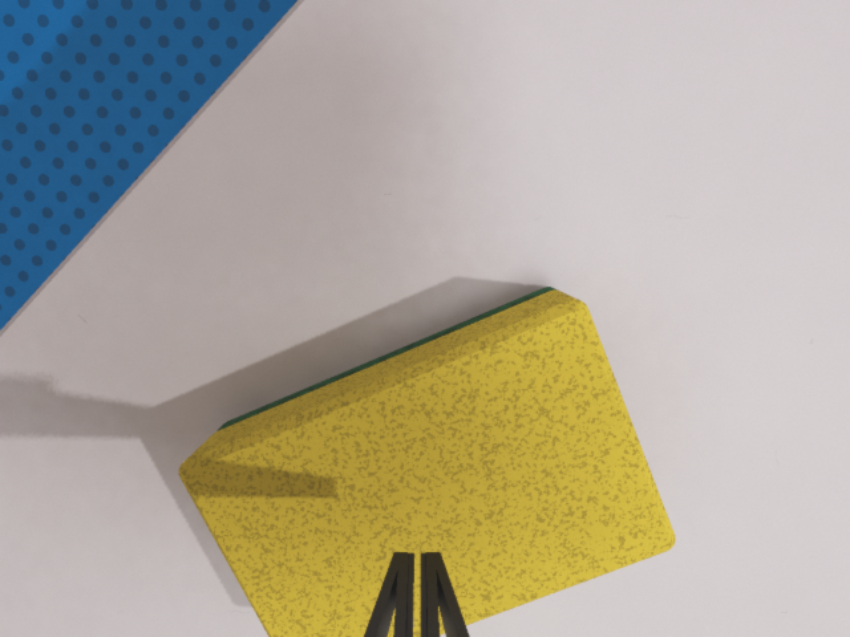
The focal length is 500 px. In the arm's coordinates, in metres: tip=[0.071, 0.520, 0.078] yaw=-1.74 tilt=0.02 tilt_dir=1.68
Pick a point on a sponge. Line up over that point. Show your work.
Sponge: pixel (436, 470)
Where the gripper would land: (419, 495)
Offset right in the image ≈ 0.004 m
Offset up in the image ≈ 0.006 m
Image right, in the arm's axes = (cos(yaw), sin(yaw)) = (cos(-1.74), sin(-1.74)) = (-0.168, -0.986)
Image up, in the arm's axes = (-sin(yaw), cos(yaw)) = (0.986, -0.168)
Move = offset right × image right + offset up × image up = 0.004 × (-0.168, -0.986) + 0.006 × (0.986, -0.168) = (0.005, -0.005) m
New position = tip + move = (0.071, 0.520) + (0.005, -0.005) = (0.076, 0.515) m
Distance to move = √(0.005² + (-0.005)²) = 0.007 m
Lined up already (within 0.02 m)? 0.007 < 0.02, so yes
